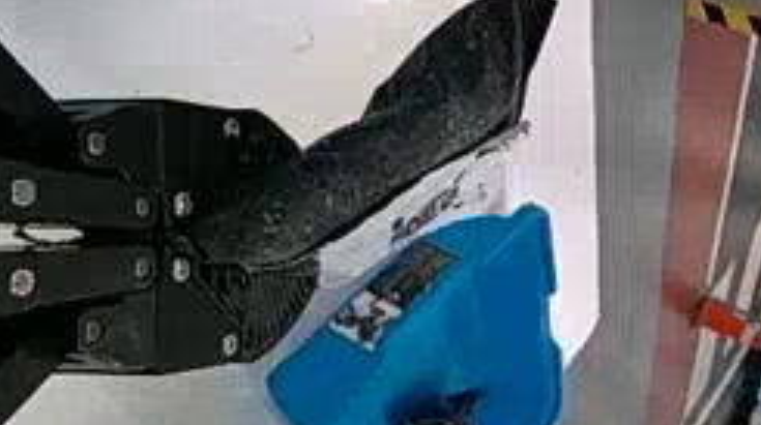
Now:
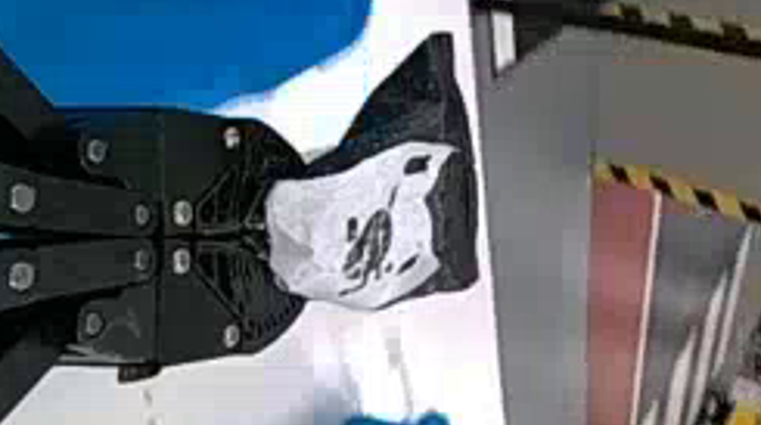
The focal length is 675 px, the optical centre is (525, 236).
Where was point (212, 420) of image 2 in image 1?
hidden
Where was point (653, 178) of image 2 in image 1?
[752, 17]
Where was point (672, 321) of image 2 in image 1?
[756, 180]
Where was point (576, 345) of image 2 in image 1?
[656, 200]
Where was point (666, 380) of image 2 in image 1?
[745, 240]
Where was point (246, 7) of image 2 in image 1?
out of view
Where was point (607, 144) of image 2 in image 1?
out of view
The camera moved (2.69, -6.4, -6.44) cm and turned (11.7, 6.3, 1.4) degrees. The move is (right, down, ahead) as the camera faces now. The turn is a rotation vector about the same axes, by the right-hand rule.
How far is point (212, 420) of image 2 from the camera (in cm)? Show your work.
Match in image 1: hidden, so can't triangulate
Estimated depth ≈ 42.7 cm
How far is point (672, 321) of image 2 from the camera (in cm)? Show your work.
Match in image 1: (756, 180)
Lens distortion: small
Corrected for the turn = (756, 180) rotated by (-11.7, -6.3, -1.4) degrees = (676, 313)
Shift in y = 313 - 321 = -8 px, too small to triangulate
Estimated depth ≈ 515.4 cm
